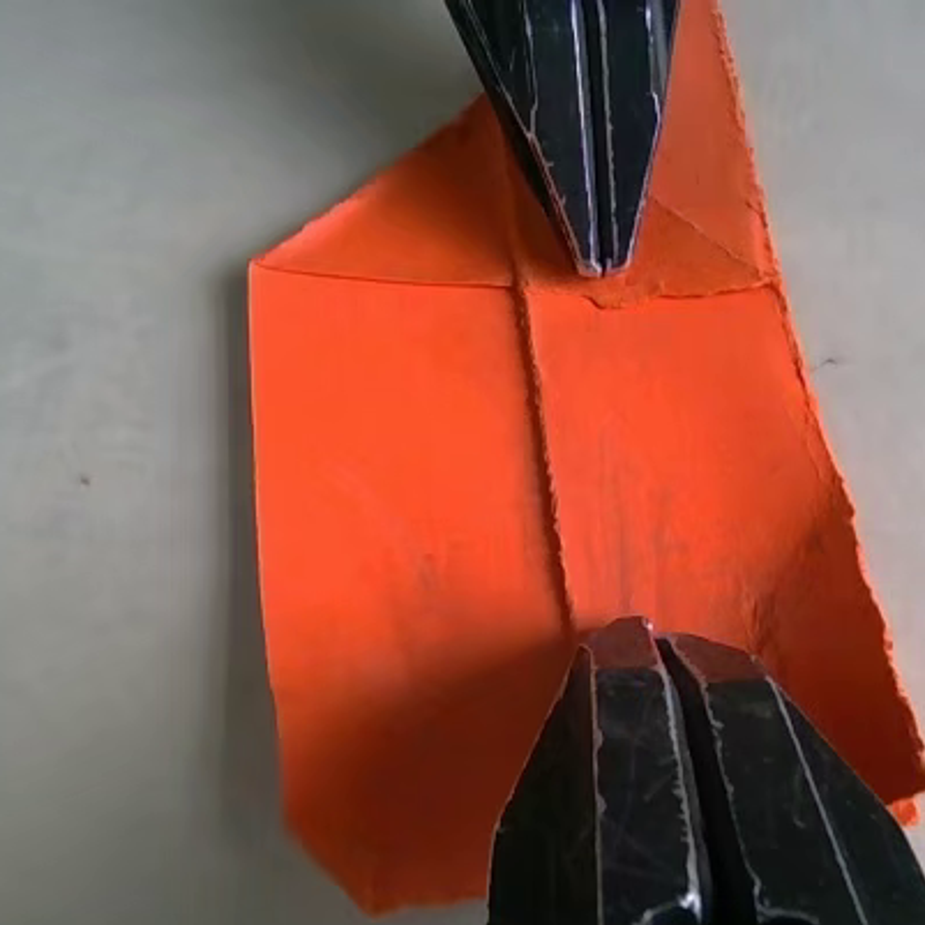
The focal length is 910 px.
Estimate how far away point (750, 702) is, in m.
0.078
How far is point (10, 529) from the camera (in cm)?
10.4
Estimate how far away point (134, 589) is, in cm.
10.4
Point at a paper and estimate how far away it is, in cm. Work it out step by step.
Location: (513, 450)
Endpoints: (260, 556), (813, 401)
Apparent size = √((813 − 260)² + (556 − 401)²) = 574 px
Physical size ≈ 7.4 cm
Distance from the camera = focal length × physical size / apparent size = 910 × 7.4 / 574 = 11.7 cm
